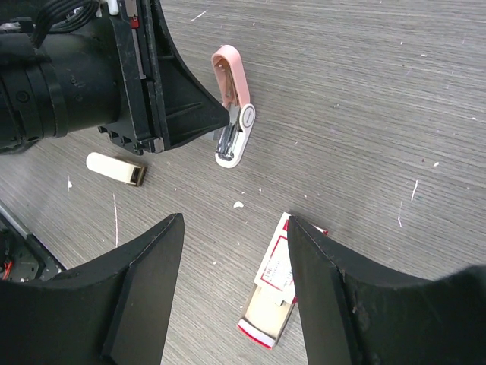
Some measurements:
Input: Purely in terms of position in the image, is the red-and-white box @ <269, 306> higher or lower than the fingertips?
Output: lower
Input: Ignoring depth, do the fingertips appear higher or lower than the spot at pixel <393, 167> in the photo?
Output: lower
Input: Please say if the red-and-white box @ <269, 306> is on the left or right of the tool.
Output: right
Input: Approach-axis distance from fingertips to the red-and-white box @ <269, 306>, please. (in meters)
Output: 0.006 m
